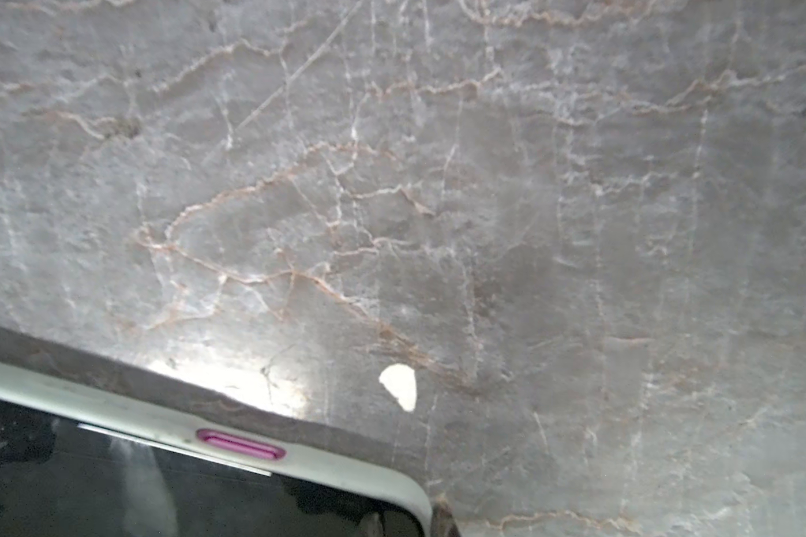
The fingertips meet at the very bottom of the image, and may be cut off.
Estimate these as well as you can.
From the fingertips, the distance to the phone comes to 8 cm.
